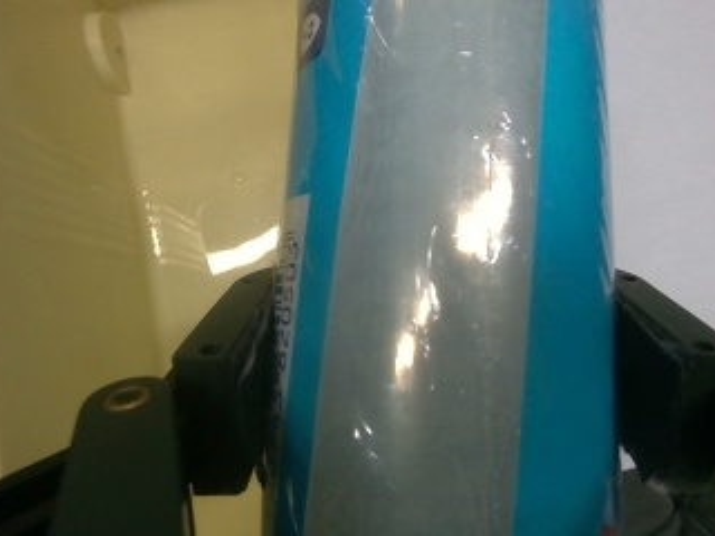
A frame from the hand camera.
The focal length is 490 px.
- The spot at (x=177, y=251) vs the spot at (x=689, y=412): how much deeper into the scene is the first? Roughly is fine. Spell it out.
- Twenty-six centimetres.
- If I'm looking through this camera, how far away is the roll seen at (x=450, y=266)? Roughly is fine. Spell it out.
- Seven centimetres.
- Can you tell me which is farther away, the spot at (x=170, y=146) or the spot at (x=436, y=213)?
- The spot at (x=170, y=146).
